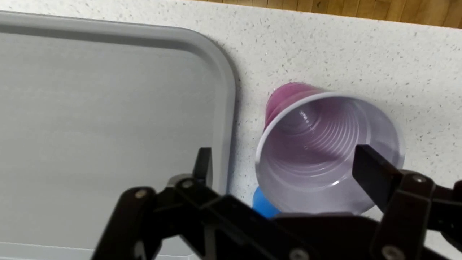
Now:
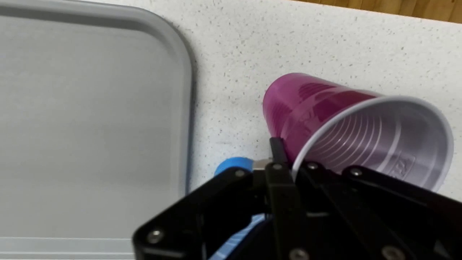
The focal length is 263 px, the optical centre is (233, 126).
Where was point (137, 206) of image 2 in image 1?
hidden
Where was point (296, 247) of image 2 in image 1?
on the gripper
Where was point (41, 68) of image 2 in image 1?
[89, 86]
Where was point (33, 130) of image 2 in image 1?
[79, 146]
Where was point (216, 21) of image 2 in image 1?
[261, 39]
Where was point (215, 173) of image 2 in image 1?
[254, 194]
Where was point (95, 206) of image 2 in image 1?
hidden
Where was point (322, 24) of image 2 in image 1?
[376, 41]
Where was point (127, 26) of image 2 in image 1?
[173, 46]
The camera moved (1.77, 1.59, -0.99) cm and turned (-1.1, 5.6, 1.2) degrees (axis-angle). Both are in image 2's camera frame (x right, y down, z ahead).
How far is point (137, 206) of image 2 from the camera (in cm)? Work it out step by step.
Same point in image 1: hidden, so can't triangulate
Depth ≈ 33.2 cm
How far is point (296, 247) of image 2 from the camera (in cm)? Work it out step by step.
Same point in image 1: it moves with the camera, so can't triangulate
Depth ≈ 7.3 cm
